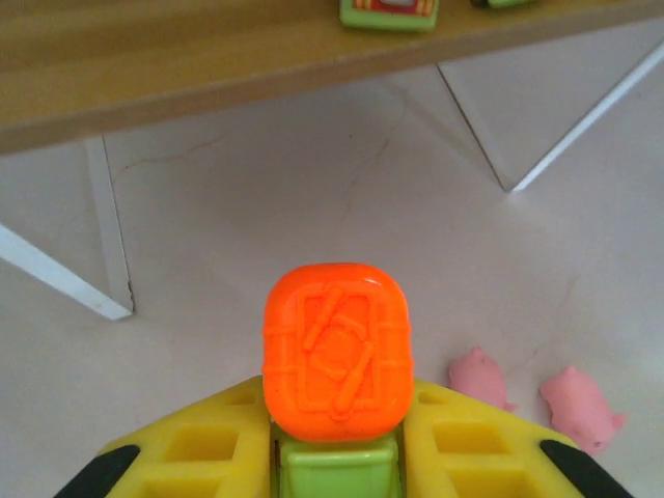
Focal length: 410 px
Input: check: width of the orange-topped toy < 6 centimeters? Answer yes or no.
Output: Yes.
